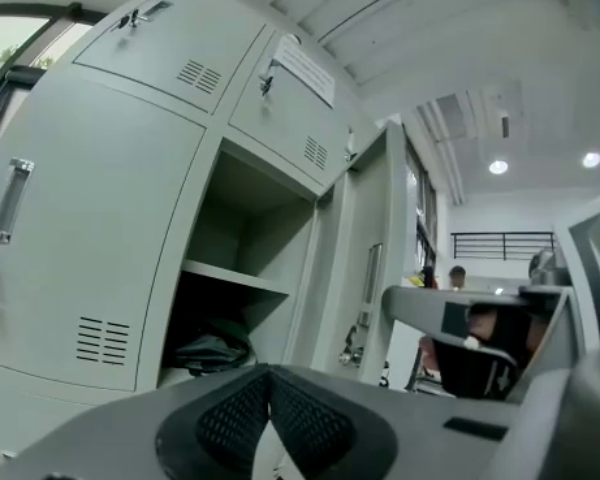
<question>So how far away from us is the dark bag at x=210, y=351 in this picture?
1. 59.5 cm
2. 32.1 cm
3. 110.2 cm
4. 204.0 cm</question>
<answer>2.</answer>
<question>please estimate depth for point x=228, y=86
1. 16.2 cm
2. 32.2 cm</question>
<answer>2.</answer>
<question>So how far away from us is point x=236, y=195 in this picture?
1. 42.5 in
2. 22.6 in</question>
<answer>2.</answer>
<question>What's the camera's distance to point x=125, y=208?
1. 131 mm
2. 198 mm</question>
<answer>2.</answer>
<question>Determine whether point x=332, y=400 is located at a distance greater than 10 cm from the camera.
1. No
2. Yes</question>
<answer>1.</answer>
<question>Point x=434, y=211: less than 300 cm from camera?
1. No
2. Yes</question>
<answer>1.</answer>
